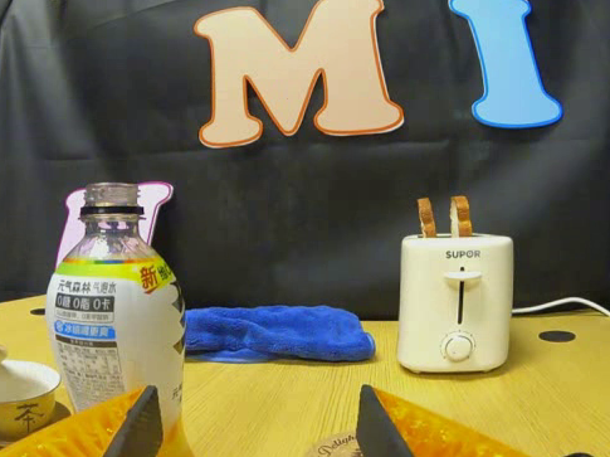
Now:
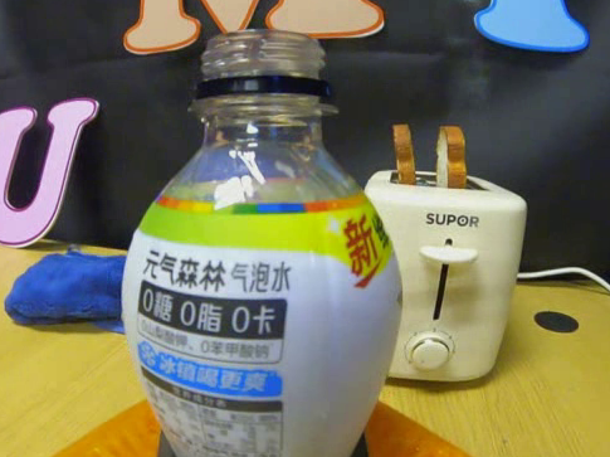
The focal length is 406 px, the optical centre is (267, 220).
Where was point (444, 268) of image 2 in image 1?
[461, 285]
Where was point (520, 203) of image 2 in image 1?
[508, 240]
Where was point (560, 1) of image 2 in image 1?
[538, 81]
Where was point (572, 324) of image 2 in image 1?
[571, 336]
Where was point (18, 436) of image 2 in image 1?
hidden
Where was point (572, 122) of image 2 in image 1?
[555, 181]
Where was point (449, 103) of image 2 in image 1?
[458, 177]
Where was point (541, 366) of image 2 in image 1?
[548, 365]
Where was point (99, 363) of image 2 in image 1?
[204, 383]
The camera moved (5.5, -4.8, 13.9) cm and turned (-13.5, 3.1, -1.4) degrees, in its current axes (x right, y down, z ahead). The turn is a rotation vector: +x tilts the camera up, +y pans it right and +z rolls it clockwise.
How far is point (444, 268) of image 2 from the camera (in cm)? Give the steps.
Same point in image 1: (461, 285)
Lens distortion: too large to triangulate
Depth ≈ 25.5 cm
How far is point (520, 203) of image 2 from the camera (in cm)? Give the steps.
Same point in image 1: (508, 240)
Lens distortion: too large to triangulate
Depth ≈ 23.8 cm
